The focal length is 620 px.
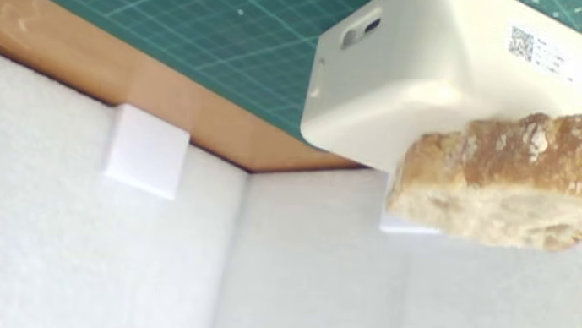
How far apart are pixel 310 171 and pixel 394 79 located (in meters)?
0.34

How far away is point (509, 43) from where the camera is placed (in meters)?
0.29

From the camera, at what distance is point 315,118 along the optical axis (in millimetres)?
338

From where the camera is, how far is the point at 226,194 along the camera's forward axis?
0.66 meters

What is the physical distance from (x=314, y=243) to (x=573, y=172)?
0.37 metres

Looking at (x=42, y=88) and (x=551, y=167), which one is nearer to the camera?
(x=551, y=167)

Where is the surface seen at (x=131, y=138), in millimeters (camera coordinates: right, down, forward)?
(-145, -24, 561)

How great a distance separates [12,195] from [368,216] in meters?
0.30

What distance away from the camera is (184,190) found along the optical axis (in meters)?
0.61

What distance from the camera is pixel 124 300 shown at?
0.56m

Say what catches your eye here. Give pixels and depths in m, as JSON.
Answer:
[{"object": "block", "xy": [436, 74], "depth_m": 0.275}]

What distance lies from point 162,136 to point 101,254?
0.400 feet

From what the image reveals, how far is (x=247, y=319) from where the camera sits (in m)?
0.61

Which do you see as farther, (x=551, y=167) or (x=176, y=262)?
(x=176, y=262)

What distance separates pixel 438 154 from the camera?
0.30 m

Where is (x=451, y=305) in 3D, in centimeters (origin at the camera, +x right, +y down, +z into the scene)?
(12.2, 10.7, 48.1)

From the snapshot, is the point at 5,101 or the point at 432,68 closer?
the point at 432,68

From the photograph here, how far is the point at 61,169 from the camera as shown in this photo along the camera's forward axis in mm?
523
